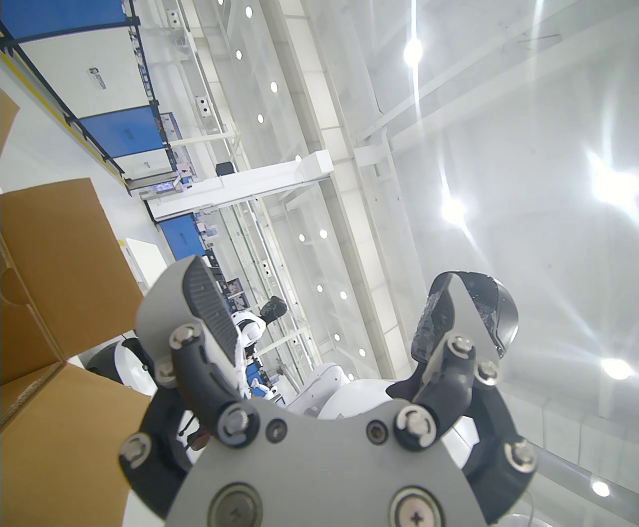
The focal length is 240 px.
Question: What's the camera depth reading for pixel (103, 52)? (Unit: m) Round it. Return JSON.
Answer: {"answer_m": 2.0}

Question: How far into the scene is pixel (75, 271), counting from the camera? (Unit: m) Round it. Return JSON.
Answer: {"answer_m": 0.3}

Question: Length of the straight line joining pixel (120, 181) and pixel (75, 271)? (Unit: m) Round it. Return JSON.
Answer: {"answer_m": 5.4}

